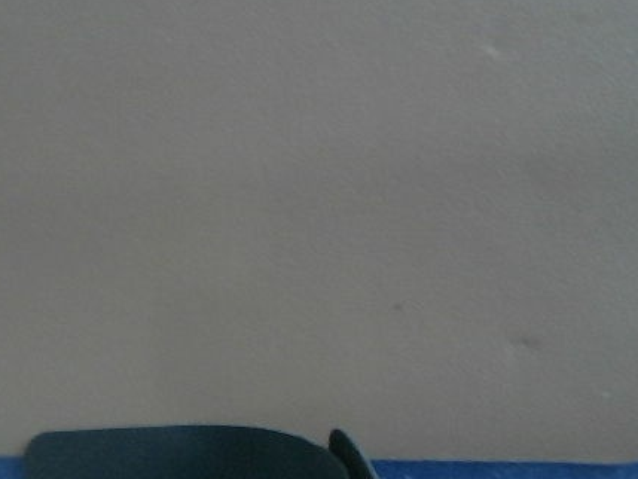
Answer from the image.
Depth reading at the surface at [23, 182]? Answer: 8.4 inches
How far is the surface at [497, 104] away from the surface at [161, 124]? Answer: 3.8 inches
Give me the depth of the surface at [281, 433]. Answer: 7.9 inches
Is the surface at [497, 104] more distant from the camera than 3 inches? (Y/N) Answer: Y
The surface at [161, 124] is how far from the camera? Answer: 7.9 inches
In terms of distance to the camera, which is greater: the surface at [23, 60] or the surface at [504, 54]? Answer: the surface at [23, 60]
